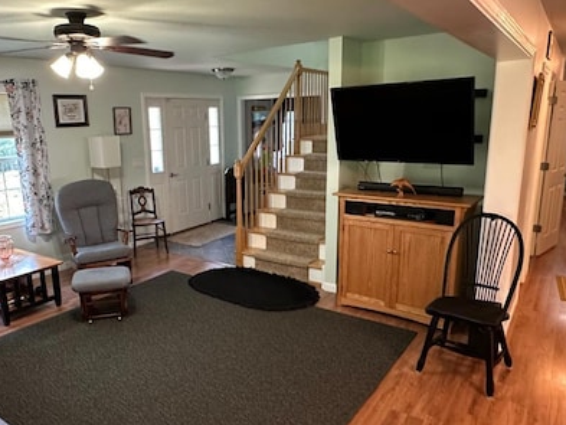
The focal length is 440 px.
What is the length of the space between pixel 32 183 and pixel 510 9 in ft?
14.2

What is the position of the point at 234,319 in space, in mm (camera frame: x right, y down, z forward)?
(-424, 892, 3678)

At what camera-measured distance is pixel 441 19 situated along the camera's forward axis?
1938 millimetres

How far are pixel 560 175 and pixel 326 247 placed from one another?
10.7ft

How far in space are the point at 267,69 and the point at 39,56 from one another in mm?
2974

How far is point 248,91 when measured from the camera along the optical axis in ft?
23.9

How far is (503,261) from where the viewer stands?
10.9 feet

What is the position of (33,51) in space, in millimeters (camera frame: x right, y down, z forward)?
(-2341, -1514, 3919)

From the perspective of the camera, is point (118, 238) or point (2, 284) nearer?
point (2, 284)

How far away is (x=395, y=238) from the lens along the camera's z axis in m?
3.72

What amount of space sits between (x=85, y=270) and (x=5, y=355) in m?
1.02

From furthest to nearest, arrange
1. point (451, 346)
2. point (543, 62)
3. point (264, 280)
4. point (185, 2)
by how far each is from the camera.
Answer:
point (264, 280)
point (543, 62)
point (451, 346)
point (185, 2)

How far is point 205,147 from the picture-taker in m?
6.89

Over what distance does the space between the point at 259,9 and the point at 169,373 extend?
7.94 feet

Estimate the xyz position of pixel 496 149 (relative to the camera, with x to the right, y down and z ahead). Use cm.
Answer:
(144, -43, 330)

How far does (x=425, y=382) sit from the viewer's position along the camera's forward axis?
291 cm

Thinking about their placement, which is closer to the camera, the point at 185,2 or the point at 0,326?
the point at 185,2

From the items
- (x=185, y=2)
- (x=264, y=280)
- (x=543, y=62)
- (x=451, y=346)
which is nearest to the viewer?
(x=185, y=2)

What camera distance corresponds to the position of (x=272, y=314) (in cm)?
379

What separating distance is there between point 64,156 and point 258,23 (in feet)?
9.50

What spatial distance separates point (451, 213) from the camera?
3.50 metres

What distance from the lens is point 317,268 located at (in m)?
4.49

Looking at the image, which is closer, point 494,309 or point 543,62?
point 494,309
